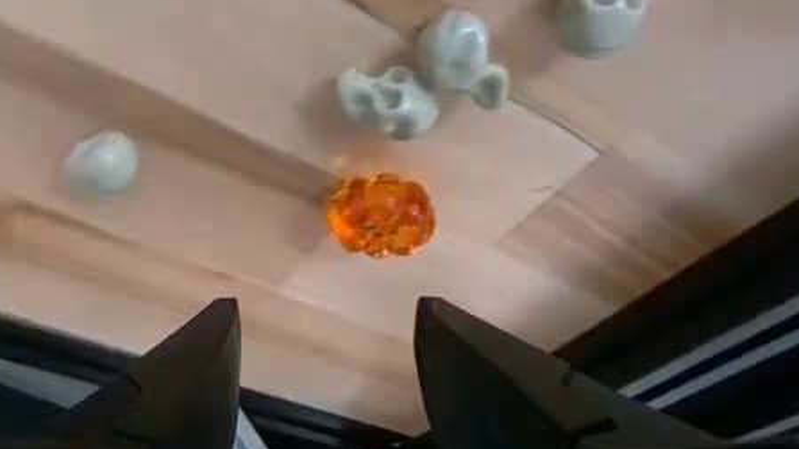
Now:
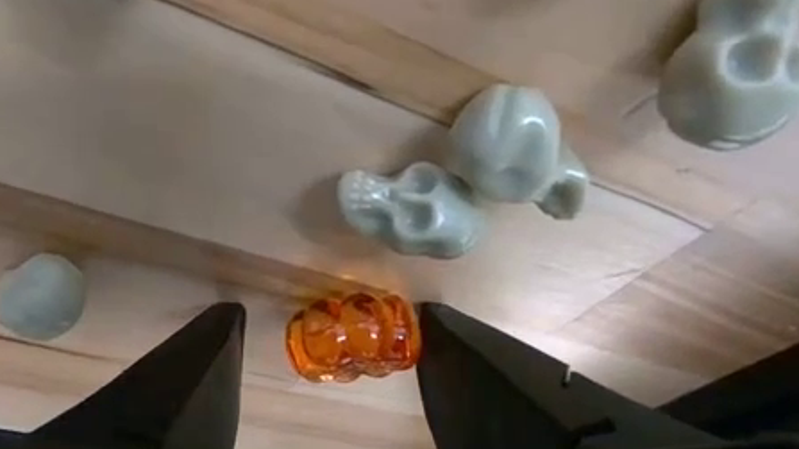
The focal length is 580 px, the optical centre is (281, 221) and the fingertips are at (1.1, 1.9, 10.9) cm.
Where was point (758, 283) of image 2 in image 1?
[655, 215]
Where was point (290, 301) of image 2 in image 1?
[291, 194]
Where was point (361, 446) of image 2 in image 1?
[342, 367]
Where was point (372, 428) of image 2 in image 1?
[351, 346]
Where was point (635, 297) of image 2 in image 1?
[555, 216]
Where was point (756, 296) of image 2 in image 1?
[654, 227]
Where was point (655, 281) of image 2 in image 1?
[570, 201]
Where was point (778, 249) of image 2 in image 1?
[658, 178]
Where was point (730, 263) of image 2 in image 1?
[628, 192]
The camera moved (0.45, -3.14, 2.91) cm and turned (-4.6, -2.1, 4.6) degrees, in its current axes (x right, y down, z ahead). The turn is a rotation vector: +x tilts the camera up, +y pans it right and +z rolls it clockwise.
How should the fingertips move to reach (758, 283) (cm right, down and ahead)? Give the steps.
Match in image 1: (655, 215)
Lens distortion: small
Corrected for the turn = (655, 215) rotated by (4.6, 2.1, -4.6) degrees = (685, 136)
Parallax in y = 136 - 283 = -147 px
Pixels from centre = 136 - 221 = -85 px
Depth = (focal length × move down - pixels from centre × move ahead) / parallax = (580 × (-3.14) - (-85) × 2.91) / (-147) = (-1821.2 - (-247.35)) / (-147) = -1573.85 / (-147) = 10.7 cm
Right of the camera = (x - centre x) × depth / focal length = (758 - 281) × 10.7 / 580 = 8.8 cm
Down from the camera = (y - centre y) × depth / focal length = (283 - 221) × 10.7 / 580 = 1.1 cm
From the fingertips = (right, down, depth) - fingertips = (8.8, 1.1, 10.7) - (1.1, 1.9, 10.9) = (7.7, -0.8, -0.2) cm
If I closed now, would that point be between the fingertips? no
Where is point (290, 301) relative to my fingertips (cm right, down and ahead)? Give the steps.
Match in image 1: (291, 194)
Lens distortion: small
Corrected for the turn = (291, 194) rotated by (4.6, 2.1, -4.6) degrees = (308, 145)
Parallax in y = 145 - 301 = -156 px
Pixels from centre = 145 - 221 = -76 px
Depth = (focal length × move down - pixels from centre × move ahead) / parallax = (580 × (-3.14) - (-76) × 2.91) / (-156) = (-1821.2 - (-221.16)) / (-156) = -1600.04 / (-156) = 10.3 cm
Right of the camera = (x - centre x) × depth / focal length = (290 - 281) × 10.3 / 580 = 0.2 cm
Down from the camera = (y - centre y) × depth / focal length = (301 - 221) × 10.3 / 580 = 1.4 cm
From the fingertips = (right, down, depth) - fingertips = (0.2, 1.4, 10.3) - (1.1, 1.9, 10.9) = (-0.9, -0.5, -0.6) cm
If I closed now, would that point be between the fingertips? yes
